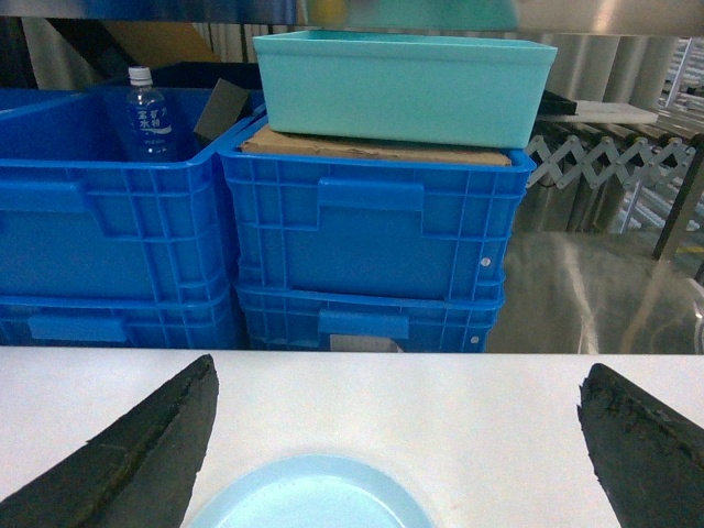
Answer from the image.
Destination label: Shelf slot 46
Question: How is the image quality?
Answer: The image is well lit and fairly clear, with some blur along the top edge.

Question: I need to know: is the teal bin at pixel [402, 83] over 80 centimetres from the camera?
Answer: nope

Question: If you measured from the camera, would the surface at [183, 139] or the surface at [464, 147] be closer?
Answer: The surface at [464, 147], by the look of it.

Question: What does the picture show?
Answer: A white surface with a pale round object on it, in front of stacked blue crates, a teal bin and a bottle, with dark gripper fingers at the sides.

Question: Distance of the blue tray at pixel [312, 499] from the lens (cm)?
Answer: I'd estimate 34.4 centimetres.

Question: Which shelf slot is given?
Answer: Slot 46

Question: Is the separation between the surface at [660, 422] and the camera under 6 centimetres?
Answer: nope

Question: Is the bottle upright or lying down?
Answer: Upright

